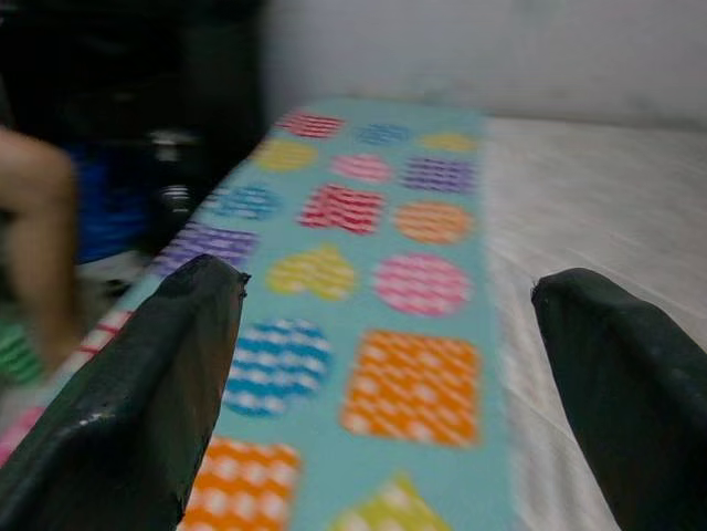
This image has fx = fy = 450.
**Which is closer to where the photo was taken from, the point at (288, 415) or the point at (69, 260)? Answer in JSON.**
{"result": "point at (288, 415)"}

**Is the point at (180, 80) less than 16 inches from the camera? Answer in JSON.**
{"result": false}

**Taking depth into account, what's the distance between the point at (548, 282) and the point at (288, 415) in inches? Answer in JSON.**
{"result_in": 15.7}

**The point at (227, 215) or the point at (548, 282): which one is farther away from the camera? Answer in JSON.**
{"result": "point at (227, 215)"}

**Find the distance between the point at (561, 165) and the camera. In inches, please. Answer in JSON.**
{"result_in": 35.9}

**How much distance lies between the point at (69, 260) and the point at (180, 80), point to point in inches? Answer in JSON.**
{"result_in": 16.7}

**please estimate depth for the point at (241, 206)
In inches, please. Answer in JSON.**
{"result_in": 30.6}

